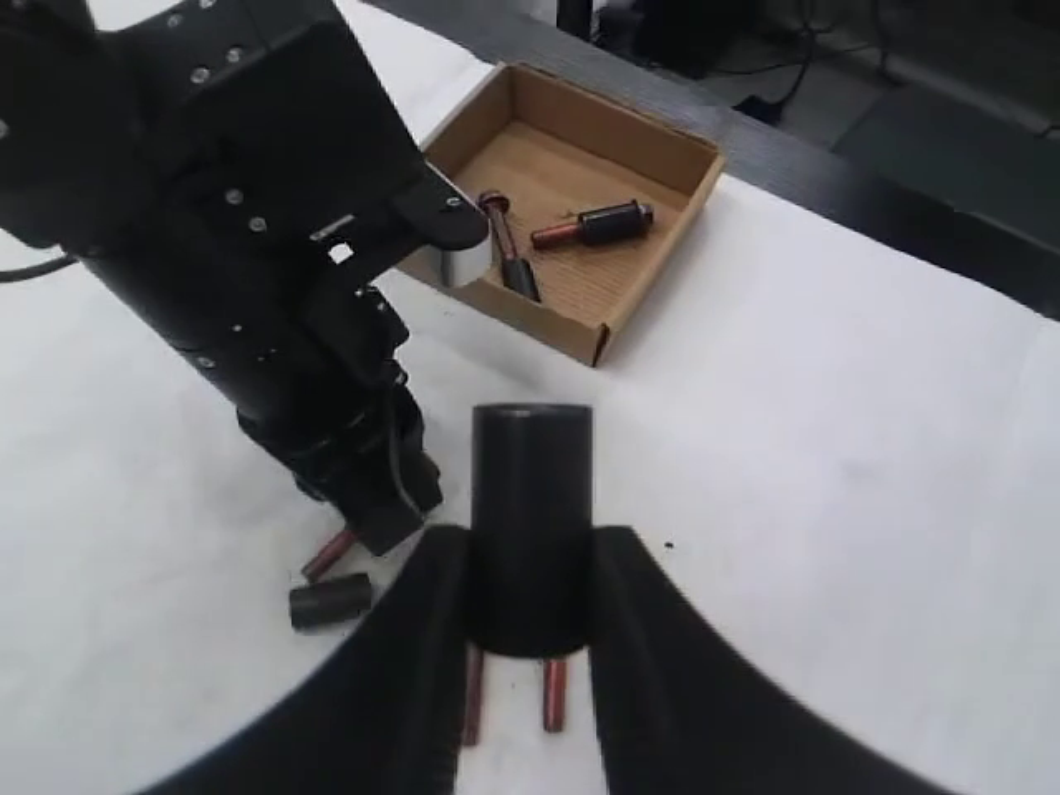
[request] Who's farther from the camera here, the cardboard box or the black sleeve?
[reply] The cardboard box.
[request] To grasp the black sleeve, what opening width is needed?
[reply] About 1.7 centimetres.
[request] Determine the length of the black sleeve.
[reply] About 3.5 centimetres.
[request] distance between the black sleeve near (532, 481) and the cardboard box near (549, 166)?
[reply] About 43.1 centimetres.
